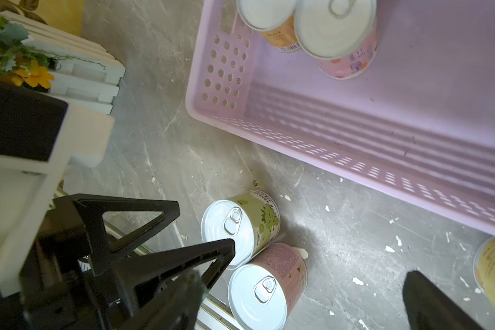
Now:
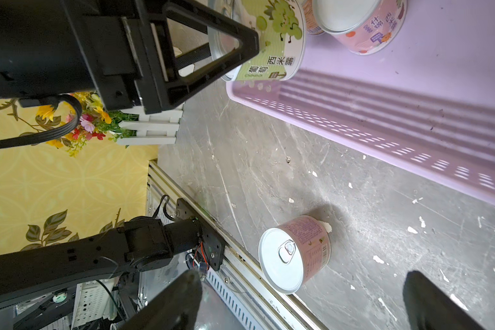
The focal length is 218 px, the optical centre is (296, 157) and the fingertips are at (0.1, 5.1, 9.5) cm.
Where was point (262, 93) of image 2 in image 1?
[225, 109]
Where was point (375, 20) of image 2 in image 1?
[360, 50]
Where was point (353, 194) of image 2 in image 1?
[331, 217]
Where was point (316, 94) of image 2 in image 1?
[288, 114]
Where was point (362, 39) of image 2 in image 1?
[344, 66]
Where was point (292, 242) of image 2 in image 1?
[271, 278]
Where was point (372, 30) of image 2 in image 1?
[354, 59]
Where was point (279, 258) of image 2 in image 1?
[255, 298]
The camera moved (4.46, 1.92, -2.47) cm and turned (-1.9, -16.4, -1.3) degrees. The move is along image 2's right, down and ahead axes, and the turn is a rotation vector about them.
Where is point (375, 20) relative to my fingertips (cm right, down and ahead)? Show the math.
In image 1: (360, 50)
Lens distortion: small
Without the rotation = (360, 50) rotated by (1.9, 16.4, 1.3) degrees = (441, 27)
Shift in x = 441 - 375 = 66 px
Pixels from centre = 441 - 296 = 145 px
Depth = (focal length × move right - pixels from centre × move ahead) / shift = (218 × 4.46 - 145 × (-2.47)) / 66 = (972.28 - (-358.15)) / 66 = 1330.43 / 66 = 20.2 cm
Right of the camera ≈ 7.3 cm
Down from the camera ≈ -11.9 cm
From the fingertips = (right, down, depth) - fingertips = (7.3, -11.9, 20.2) - (0.1, 5.1, 9.5) = (7.2, -17.0, 10.7) cm
Between the fingers? no
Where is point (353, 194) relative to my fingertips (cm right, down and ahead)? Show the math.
In image 1: (331, 217)
Lens distortion: small
Without the rotation = (331, 217) rotated by (1.9, 16.4, 1.3) degrees = (398, 216)
Shift in x = 398 - 353 = 45 px
Pixels from centre = 398 - 296 = 102 px
Depth = (focal length × move right - pixels from centre × move ahead) / shift = (218 × 4.46 - 102 × (-2.47)) / 45 = (972.28 - (-251.94)) / 45 = 1224.22 / 45 = 27.2 cm
Right of the camera ≈ 7.1 cm
Down from the camera ≈ 4.3 cm
From the fingertips = (right, down, depth) - fingertips = (7.1, 4.3, 27.2) - (0.1, 5.1, 9.5) = (7.0, -0.8, 17.7) cm
Between the fingers? no
